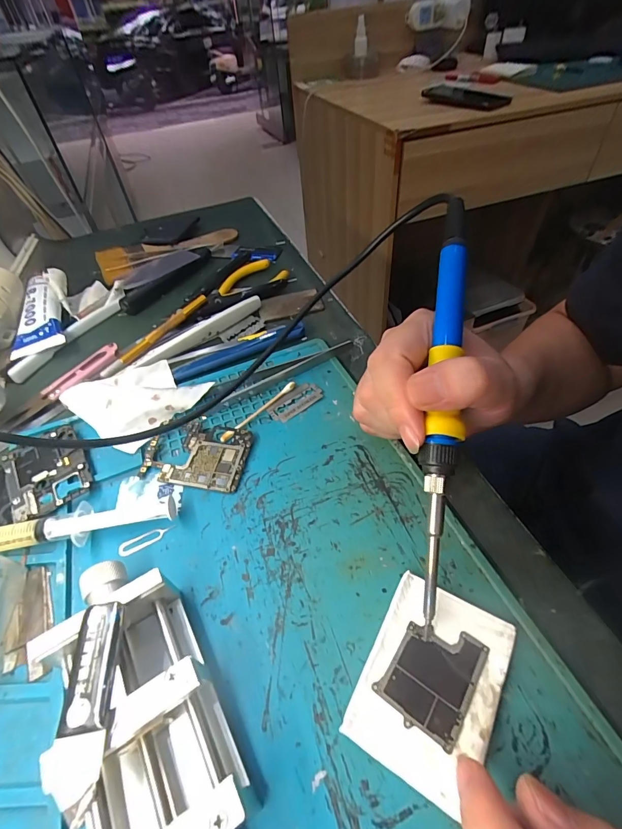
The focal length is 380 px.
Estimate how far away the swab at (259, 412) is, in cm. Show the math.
Edge pixels: (220, 440), (295, 383)
Physical span: about 6.8 cm
Span in pixels = sqrt((295 - 220)^2 + (440 - 383)^2) = 94 px
Depth = focal length * physical span / span in pixels = 380 * 6.8 / 94 = 27.5 cm
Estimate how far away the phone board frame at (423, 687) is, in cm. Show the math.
Edge pixels: (464, 632), (409, 726)
Physical span: about 4.7 cm
Span in pixels = sqrt((464 - 409)^2 + (726 - 632)^2) = 109 px
Depth = focal length * physical span / span in pixels = 380 * 4.7 / 109 = 16.4 cm
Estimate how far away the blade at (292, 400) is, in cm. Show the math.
Edge pixels: (272, 419), (318, 386)
Physical span: about 4.2 cm
Span in pixels = sqrt((318 - 272)^2 + (419 - 386)^2) = 57 px
Depth = focal length * physical span / span in pixels = 380 * 4.2 / 57 = 28.0 cm
